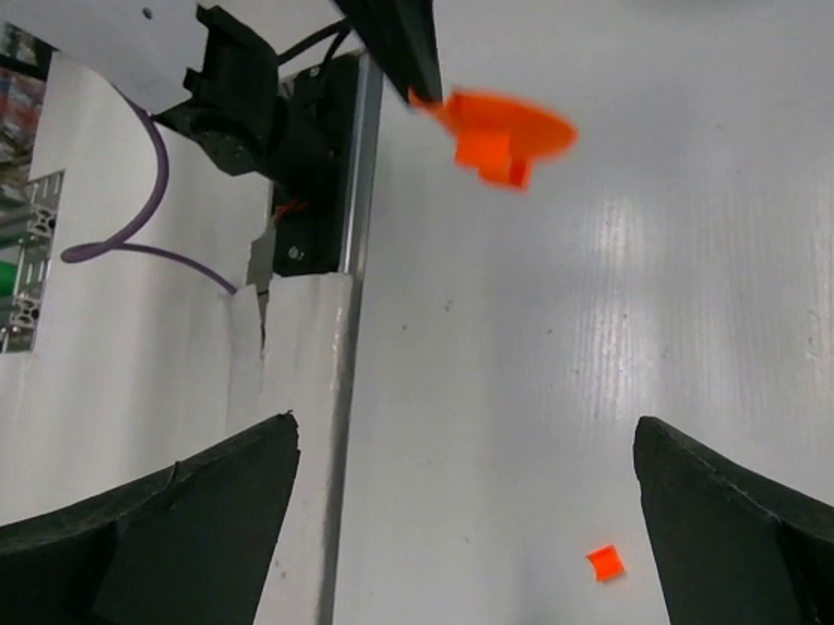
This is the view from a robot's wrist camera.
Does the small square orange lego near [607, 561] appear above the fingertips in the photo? No.
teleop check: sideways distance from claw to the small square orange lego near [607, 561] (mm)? About 77mm to the right.
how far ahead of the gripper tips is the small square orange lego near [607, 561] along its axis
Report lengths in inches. Approx. 1.8in.
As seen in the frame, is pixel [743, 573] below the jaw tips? Yes.
